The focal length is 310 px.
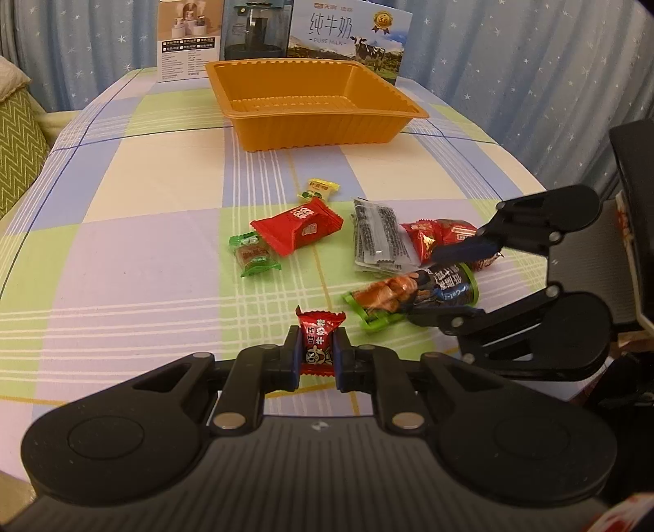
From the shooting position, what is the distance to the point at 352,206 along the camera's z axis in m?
0.300

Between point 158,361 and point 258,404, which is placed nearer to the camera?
point 258,404

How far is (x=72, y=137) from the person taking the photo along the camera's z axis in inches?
12.72

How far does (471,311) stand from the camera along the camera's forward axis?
0.172 metres

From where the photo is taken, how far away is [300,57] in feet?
1.786

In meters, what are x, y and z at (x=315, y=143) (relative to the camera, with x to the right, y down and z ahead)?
(-0.004, -0.145, 0.363)

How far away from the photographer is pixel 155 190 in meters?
0.274

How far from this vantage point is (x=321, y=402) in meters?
0.172

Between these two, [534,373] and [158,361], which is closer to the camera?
[534,373]

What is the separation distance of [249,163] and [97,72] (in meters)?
1.058

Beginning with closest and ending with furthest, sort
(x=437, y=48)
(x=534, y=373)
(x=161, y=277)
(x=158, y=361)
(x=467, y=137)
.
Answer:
(x=534, y=373) → (x=158, y=361) → (x=161, y=277) → (x=467, y=137) → (x=437, y=48)

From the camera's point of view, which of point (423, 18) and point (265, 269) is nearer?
point (265, 269)

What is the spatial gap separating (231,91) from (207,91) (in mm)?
82

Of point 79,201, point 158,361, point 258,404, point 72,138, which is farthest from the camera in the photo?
point 72,138

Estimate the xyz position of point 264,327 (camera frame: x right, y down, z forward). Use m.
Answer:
(-0.036, 0.046, 0.200)

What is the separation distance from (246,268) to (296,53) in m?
0.542

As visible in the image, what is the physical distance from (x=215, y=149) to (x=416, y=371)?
1.094ft

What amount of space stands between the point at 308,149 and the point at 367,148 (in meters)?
0.085

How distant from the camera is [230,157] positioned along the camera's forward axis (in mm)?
327

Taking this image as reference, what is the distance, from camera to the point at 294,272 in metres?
0.235

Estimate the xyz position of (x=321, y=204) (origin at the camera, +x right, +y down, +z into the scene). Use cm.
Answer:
(0.3, -4.7, 25.9)

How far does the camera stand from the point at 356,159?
364 mm

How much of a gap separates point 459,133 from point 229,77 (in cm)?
42.1
